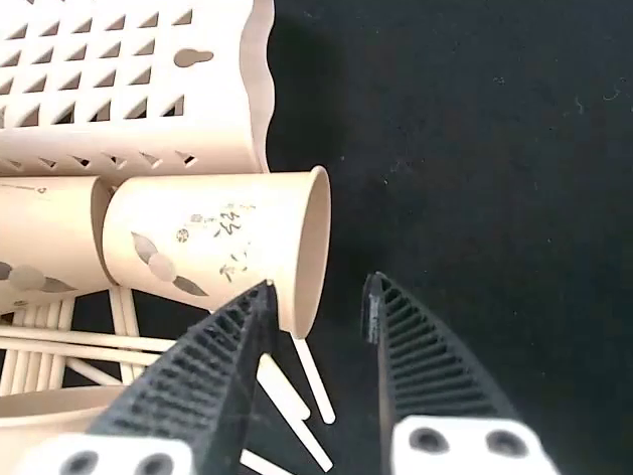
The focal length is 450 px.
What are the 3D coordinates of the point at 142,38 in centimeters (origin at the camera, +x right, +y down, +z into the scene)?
(-7.5, -8.5, 19.8)

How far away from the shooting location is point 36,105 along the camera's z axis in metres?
0.194

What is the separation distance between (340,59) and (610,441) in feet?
0.826

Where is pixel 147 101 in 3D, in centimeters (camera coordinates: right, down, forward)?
(-6.9, -5.6, 18.8)

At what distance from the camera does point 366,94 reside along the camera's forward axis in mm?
277

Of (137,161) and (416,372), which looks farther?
(137,161)

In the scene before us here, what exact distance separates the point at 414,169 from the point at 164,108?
0.139 meters

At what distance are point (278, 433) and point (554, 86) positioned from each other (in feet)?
0.825

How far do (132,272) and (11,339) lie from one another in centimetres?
10.2

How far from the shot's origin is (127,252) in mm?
171

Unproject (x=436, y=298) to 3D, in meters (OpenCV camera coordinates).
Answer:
(0.062, 0.031, 0.232)

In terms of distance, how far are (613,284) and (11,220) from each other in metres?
0.275

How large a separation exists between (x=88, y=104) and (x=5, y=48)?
59 mm

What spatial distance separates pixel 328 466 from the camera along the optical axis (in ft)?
0.680

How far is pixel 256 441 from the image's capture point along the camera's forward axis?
213 millimetres

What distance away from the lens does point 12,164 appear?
0.206m

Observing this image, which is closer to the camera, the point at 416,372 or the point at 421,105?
the point at 416,372

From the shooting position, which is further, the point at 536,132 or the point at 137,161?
the point at 536,132

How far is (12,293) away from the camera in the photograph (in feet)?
0.623

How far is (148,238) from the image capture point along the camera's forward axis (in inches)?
6.58

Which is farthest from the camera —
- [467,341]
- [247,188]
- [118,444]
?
[467,341]

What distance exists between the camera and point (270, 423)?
21.5 cm

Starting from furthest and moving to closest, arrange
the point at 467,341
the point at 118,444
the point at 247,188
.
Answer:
the point at 467,341 → the point at 247,188 → the point at 118,444
